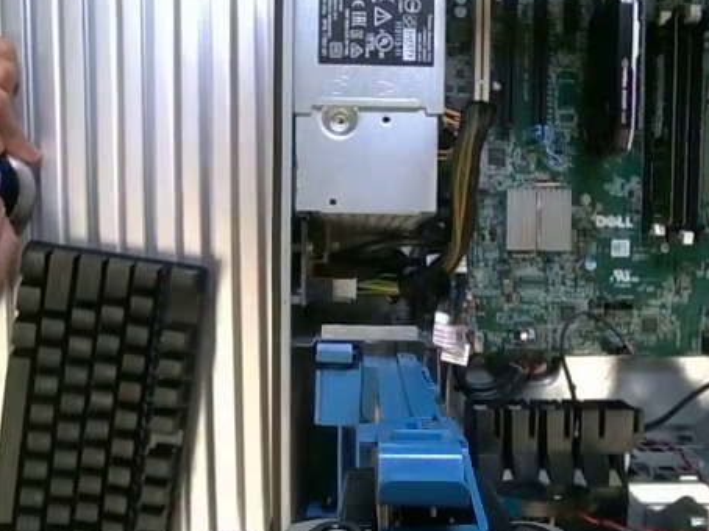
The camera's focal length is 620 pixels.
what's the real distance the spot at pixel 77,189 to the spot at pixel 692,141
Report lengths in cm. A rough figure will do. 43 cm
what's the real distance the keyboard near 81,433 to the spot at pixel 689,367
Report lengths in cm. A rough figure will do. 43 cm
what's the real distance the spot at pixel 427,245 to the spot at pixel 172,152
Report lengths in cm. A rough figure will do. 21 cm
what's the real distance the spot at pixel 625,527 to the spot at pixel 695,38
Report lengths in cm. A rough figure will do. 32 cm
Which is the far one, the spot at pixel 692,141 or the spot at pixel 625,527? The spot at pixel 692,141
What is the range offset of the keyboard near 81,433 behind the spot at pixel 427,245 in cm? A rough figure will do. 7 cm
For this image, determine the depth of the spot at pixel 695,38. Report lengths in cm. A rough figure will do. 42 cm
